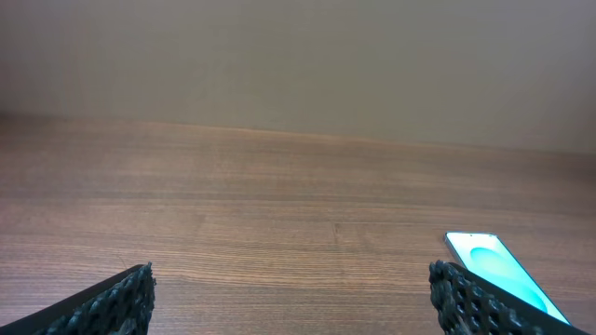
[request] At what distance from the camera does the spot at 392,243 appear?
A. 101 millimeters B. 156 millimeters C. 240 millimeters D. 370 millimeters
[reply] D. 370 millimeters
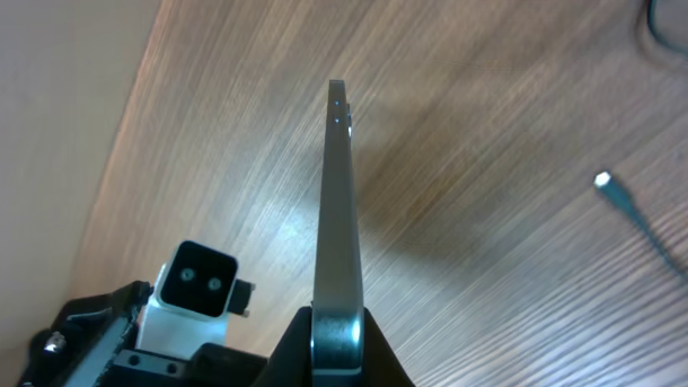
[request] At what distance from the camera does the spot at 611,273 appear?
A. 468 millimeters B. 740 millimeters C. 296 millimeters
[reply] C. 296 millimeters
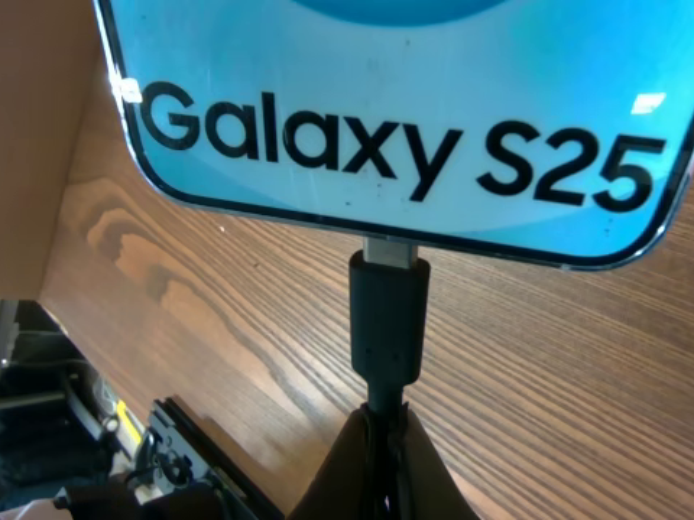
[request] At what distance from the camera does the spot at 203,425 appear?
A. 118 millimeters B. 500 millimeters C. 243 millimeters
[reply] B. 500 millimeters
